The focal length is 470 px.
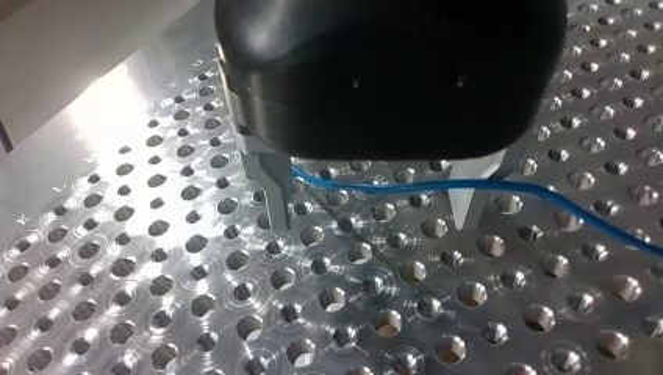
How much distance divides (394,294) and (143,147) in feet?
0.47

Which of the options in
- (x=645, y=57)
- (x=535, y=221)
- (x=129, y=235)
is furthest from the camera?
(x=645, y=57)

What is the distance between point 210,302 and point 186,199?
0.05 meters

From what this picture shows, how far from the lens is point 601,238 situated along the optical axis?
6.21 inches

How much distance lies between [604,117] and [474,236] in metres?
0.08

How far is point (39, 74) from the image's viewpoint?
295mm

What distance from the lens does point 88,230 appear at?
0.20 meters

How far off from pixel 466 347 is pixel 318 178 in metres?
0.09

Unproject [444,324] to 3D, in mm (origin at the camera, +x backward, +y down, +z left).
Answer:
(-147, 38, -33)

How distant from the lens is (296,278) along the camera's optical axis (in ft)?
0.55

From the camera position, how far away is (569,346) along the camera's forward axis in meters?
0.14

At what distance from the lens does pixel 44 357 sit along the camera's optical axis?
0.532 ft

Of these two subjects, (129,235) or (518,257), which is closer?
(518,257)

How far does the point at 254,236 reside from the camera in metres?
0.18

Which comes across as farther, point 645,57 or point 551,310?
point 645,57

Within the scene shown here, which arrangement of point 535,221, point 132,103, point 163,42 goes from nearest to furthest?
point 535,221 → point 132,103 → point 163,42

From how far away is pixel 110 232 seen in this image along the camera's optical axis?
196 millimetres

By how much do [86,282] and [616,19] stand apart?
0.875 ft

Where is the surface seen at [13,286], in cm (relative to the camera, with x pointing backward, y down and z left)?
(-18.5, 3.3, 12.6)

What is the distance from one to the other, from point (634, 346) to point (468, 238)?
57mm

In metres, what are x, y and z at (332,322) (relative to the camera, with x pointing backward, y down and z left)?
(-0.154, 0.039, 0.002)

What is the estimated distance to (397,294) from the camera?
0.16 m
